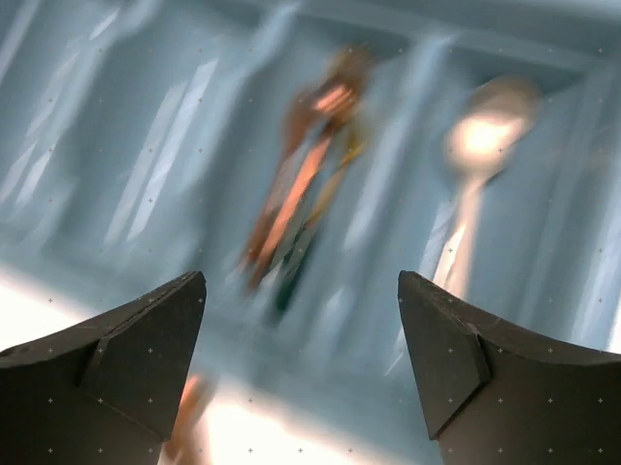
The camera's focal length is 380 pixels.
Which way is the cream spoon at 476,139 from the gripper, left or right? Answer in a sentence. To bring the tool in line with the cream spoon at 476,139, nudge it right.
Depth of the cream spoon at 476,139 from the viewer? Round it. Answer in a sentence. From where the picture was taken, the cream spoon at 476,139 is about 27 cm away.
